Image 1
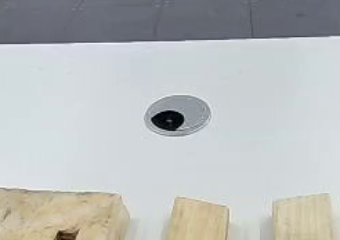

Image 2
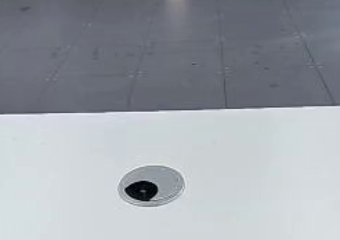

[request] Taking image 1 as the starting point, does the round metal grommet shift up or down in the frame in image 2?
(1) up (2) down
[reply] (2) down
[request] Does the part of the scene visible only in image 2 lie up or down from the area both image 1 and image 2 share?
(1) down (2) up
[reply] (2) up
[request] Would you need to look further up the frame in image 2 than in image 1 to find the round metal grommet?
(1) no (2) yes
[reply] (1) no
